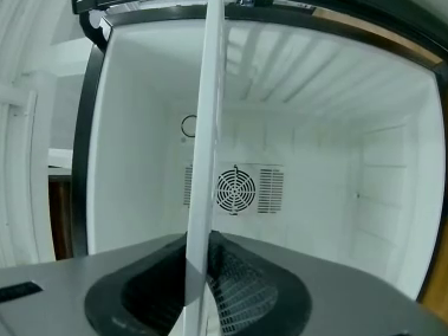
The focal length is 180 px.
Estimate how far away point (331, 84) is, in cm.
21.3
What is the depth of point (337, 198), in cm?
31.2
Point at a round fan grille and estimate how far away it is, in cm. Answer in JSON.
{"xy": [234, 189], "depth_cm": 33.6}
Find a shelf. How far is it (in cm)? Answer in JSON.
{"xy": [205, 136], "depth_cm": 9.3}
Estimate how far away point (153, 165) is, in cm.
28.8
